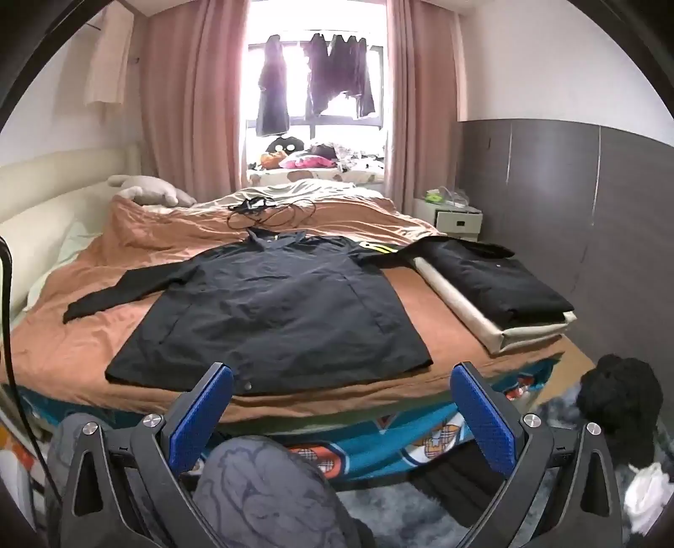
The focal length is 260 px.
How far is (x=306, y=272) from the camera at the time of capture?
26.62 inches

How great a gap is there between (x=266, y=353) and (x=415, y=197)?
1.912 m

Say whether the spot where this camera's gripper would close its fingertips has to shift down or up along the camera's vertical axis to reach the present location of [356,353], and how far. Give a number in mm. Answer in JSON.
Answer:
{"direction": "down", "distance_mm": 63}

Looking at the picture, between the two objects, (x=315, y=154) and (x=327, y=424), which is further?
(x=315, y=154)

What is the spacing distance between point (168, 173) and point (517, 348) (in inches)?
90.32

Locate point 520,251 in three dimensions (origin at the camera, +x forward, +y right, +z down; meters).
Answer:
(1.380, 1.170, -0.248)

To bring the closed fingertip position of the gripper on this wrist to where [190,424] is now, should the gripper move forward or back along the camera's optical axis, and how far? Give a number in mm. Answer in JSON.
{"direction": "back", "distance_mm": 54}

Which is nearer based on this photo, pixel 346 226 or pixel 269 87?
pixel 346 226

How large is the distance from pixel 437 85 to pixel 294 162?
1403 mm

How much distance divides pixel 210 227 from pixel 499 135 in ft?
6.326

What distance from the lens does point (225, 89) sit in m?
1.356

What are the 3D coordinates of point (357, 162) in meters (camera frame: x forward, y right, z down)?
(1.961, 0.139, -1.047)

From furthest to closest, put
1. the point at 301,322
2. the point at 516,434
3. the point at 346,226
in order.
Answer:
1. the point at 346,226
2. the point at 301,322
3. the point at 516,434

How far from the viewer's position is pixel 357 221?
1.123 m

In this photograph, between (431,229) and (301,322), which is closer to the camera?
(301,322)

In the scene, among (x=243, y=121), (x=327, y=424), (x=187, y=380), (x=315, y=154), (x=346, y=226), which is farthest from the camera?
(x=315, y=154)

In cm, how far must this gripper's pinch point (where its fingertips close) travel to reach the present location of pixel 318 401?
26.8

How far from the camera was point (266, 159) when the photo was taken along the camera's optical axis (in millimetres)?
2078

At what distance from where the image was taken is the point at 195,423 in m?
0.079

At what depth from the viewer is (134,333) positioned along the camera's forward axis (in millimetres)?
401

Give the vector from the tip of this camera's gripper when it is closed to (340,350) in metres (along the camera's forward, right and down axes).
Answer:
(0.272, -0.001, 0.059)

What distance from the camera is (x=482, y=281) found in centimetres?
46.3

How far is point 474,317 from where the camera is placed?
1.476 ft

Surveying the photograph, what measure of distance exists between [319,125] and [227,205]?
68.19 inches

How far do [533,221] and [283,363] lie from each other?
1.626 metres

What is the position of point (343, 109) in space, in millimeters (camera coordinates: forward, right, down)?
(2201, 31, -1833)

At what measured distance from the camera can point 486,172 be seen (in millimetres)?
1586
